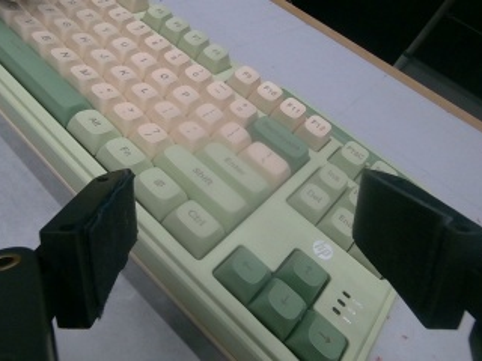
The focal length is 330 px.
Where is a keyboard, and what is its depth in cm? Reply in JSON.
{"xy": [121, 92], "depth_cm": 18.5}
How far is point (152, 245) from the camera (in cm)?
13.6
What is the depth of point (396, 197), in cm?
8.1
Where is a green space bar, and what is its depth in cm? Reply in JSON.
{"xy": [54, 94], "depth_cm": 16.5}
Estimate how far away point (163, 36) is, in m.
0.232
